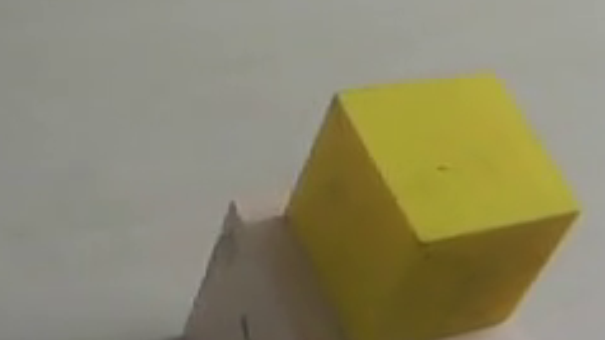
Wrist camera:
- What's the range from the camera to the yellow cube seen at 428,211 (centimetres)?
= 35.1
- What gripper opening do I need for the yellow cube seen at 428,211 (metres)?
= 0.078
